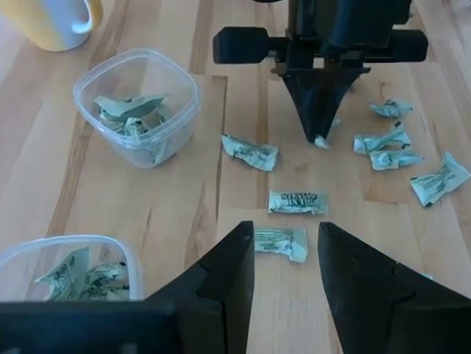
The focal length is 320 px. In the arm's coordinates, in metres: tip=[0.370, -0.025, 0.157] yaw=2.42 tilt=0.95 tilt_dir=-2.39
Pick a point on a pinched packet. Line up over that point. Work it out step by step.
Pinched packet: at (321, 142)
Going straight down, the gripper lands at: (248, 318)
Offset right in the image ~ 0.067 m
Offset up in the image ~ 0.157 m
Image right, in the arm's axes = (cos(yaw), sin(yaw)) = (cos(2.42), sin(2.42)) = (-0.751, 0.661)
Image up, in the arm's axes = (-sin(yaw), cos(yaw)) = (-0.661, -0.751)
Move = offset right * image right + offset up * image up = 0.067 * (-0.751, 0.661) + 0.157 * (-0.661, -0.751) = (-0.154, -0.074) m
New position = tip + move = (0.370, -0.025) + (-0.154, -0.074) = (0.216, -0.099) m
Length of the move = sqrt((-0.154)**2 + (-0.074)**2) = 0.171 m
Lined up before moving (within 0.02 m)? 0.171 >= 0.02, so no
